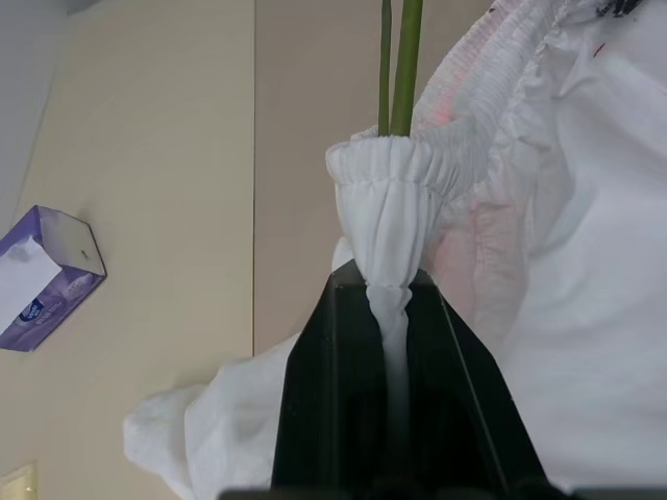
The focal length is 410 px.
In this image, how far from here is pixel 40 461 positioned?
0.361m

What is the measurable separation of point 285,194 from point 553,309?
0.220m

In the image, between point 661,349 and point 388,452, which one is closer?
point 388,452

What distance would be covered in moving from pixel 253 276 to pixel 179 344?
8.5 centimetres

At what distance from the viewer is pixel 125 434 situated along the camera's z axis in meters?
0.302

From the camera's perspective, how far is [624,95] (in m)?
0.242

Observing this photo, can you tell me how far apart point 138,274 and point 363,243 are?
0.379 metres

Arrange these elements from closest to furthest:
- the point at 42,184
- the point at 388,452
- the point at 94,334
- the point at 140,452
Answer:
the point at 388,452 < the point at 140,452 < the point at 94,334 < the point at 42,184

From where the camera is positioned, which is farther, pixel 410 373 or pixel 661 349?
pixel 661 349

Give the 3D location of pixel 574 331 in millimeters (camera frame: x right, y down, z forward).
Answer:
(125, 42, 211)

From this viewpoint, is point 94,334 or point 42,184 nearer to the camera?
point 94,334

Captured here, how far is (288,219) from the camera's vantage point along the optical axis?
33.6 centimetres

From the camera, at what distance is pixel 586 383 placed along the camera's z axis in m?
0.217

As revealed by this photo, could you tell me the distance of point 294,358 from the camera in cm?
6.4

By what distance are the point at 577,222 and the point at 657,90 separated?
93mm

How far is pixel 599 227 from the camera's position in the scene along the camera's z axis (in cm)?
22.4

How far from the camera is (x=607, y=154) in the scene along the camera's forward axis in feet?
0.764

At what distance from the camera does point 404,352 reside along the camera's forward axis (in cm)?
6.5

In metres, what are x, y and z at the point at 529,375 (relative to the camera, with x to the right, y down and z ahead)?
(0.100, 0.064, 0.208)

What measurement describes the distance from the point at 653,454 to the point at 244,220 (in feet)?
1.016

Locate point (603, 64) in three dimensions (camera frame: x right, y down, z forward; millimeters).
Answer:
(166, -115, 248)

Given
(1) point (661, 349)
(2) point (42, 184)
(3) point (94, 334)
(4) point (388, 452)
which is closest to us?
(4) point (388, 452)

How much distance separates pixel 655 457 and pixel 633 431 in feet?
0.042
